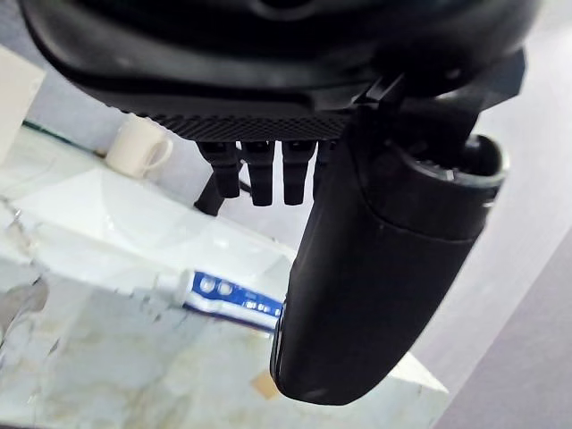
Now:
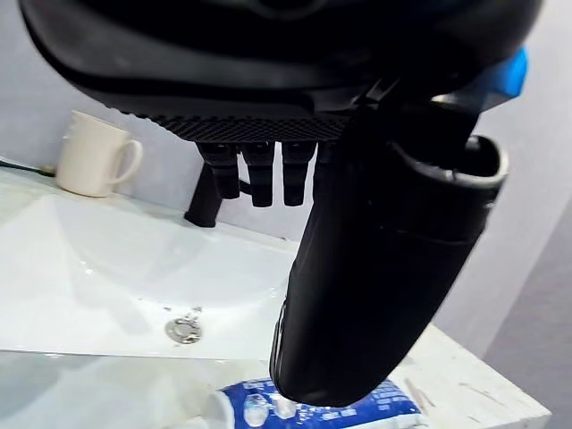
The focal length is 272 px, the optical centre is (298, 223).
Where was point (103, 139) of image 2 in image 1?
[145, 136]
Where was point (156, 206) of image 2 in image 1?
[173, 193]
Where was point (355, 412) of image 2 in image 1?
hidden
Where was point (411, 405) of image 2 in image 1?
hidden
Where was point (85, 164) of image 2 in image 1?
[129, 151]
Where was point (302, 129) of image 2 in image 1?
on the gripper
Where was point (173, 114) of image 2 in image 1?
on the gripper
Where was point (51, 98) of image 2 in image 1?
hidden
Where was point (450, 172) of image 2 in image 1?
on the gripper
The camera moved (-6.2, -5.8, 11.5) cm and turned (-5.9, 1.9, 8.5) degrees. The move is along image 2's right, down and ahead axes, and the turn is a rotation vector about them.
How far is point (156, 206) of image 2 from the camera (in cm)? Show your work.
In image 1: (173, 193)
Lens distortion: small
Without the rotation = (173, 193) rotated by (5.9, -1.9, -8.5) degrees = (155, 184)
Shift in y = 184 - 206 = -22 px
Pixels from centre = 184 - 223 = -39 px
Depth = (focal length * move down - pixels from centre * move ahead) / shift = (272 * (-5.8) - (-39) * 11.5) / (-22) = (-1577.6 - (-448.5)) / (-22) = -1129.1 / (-22) = 51.3 cm
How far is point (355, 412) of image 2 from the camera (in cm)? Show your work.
In image 1: hidden, so can't triangulate
Depth: about 20.7 cm
